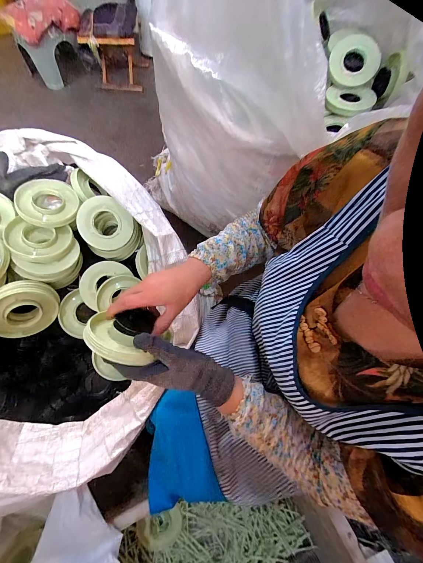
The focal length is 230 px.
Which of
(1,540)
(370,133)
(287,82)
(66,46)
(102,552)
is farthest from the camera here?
(66,46)

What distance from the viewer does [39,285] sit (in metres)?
0.52

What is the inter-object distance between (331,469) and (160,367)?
0.24 meters

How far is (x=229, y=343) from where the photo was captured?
47.8 cm

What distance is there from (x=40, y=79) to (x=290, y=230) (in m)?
2.27

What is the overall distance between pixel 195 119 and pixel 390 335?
0.56 meters

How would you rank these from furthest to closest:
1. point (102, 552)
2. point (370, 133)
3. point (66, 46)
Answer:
point (66, 46), point (102, 552), point (370, 133)

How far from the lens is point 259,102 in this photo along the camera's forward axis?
39.6 cm

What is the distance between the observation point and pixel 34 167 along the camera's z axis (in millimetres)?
553

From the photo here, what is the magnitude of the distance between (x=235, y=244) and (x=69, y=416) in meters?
0.54

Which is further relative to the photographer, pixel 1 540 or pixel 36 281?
pixel 1 540

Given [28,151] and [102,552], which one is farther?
[28,151]

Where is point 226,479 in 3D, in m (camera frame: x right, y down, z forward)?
(0.027, 0.360, 0.423)

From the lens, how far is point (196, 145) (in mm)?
601

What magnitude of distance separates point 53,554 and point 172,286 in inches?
25.04

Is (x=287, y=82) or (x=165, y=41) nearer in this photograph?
(x=287, y=82)

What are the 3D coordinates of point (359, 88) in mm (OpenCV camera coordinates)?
(409, -537, 644)

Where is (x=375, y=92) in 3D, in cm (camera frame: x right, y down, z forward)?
(45.1, -51.9, 63.9)

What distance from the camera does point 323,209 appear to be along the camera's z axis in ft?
0.87

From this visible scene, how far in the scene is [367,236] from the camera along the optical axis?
230 mm

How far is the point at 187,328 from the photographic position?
1.748 feet

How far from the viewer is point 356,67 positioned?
0.64 meters

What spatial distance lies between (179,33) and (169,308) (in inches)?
26.32
